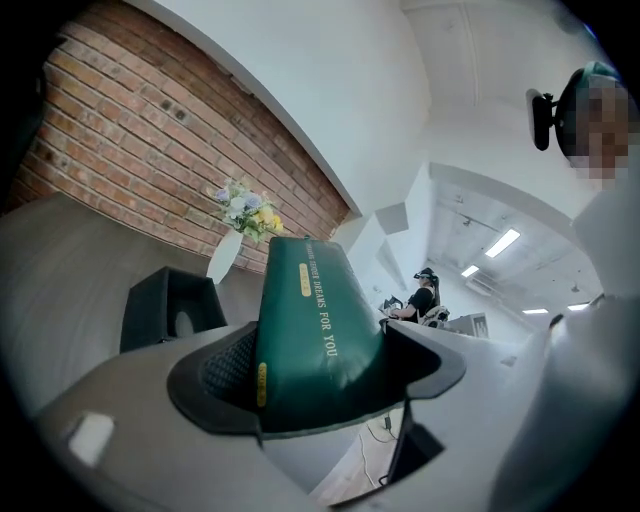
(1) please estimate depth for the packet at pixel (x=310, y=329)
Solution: 8.4cm
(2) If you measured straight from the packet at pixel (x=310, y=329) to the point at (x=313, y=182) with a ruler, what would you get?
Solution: 83.3cm
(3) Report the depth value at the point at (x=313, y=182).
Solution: 78.8cm
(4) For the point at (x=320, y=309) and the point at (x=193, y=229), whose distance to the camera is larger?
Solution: the point at (x=193, y=229)
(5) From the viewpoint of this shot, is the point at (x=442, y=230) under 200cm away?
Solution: no
